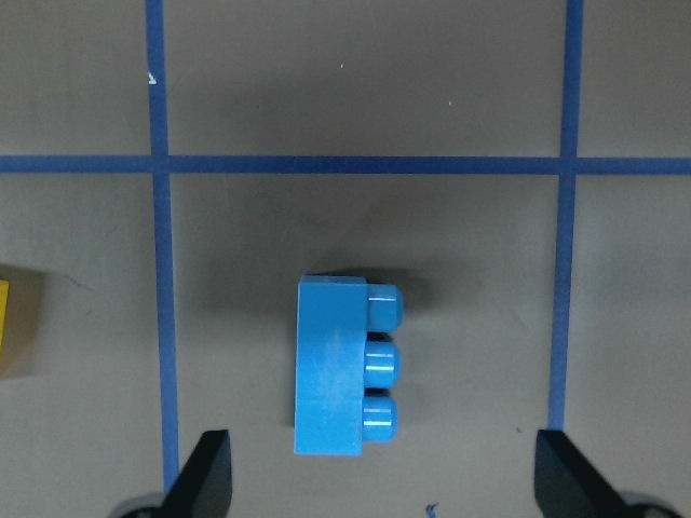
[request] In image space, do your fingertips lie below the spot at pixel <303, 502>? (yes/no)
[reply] No.
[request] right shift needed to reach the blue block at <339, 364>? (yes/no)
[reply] No.
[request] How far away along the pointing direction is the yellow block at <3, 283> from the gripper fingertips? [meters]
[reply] 0.130 m.
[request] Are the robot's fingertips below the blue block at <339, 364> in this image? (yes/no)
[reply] Yes.
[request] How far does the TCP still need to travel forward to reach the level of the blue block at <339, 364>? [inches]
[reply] 4.2 in.
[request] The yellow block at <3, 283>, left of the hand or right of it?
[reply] Left.
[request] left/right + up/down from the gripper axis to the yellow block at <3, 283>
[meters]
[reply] Left 0.212 m; up 0.030 m.
